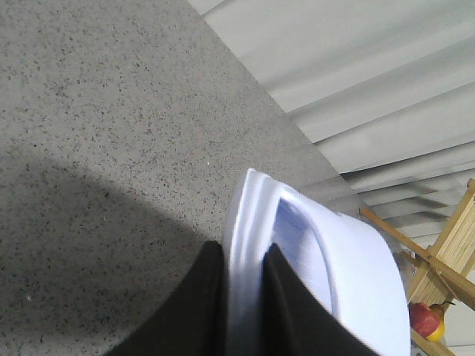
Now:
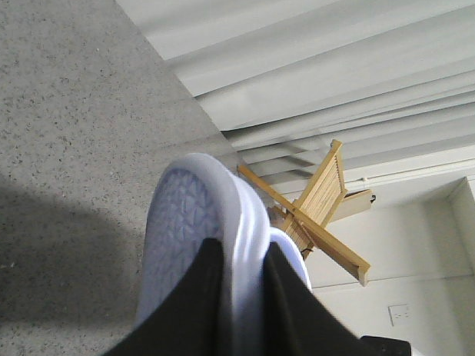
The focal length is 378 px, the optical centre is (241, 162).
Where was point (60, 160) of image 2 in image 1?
[212, 213]
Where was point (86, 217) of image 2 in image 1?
hidden
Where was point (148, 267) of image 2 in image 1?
hidden
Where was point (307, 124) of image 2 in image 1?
[436, 162]
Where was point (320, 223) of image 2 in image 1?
[460, 271]
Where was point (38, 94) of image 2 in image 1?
[194, 158]
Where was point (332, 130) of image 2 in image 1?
[466, 168]
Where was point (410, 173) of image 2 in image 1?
out of view
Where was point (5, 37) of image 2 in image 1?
[171, 114]
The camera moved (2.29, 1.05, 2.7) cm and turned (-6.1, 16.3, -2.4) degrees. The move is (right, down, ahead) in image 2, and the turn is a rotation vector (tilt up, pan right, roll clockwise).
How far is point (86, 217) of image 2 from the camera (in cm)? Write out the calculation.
Match in image 1: hidden, so can't triangulate
Depth by eye ≈ 37.6 cm
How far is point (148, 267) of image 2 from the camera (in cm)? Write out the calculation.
Match in image 1: hidden, so can't triangulate
Depth by eye ≈ 16.0 cm
